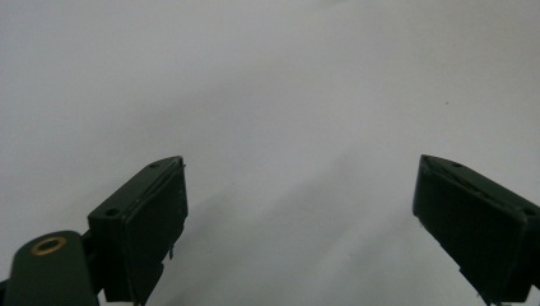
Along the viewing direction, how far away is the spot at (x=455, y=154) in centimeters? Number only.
14.7
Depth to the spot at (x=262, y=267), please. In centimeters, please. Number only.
11.3
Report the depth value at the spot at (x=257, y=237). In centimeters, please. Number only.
11.8
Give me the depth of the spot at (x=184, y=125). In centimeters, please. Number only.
14.3
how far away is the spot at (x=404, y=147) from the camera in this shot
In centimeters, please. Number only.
14.7
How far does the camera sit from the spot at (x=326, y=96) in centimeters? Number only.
16.0
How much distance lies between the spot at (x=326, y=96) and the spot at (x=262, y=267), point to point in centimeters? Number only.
9.9
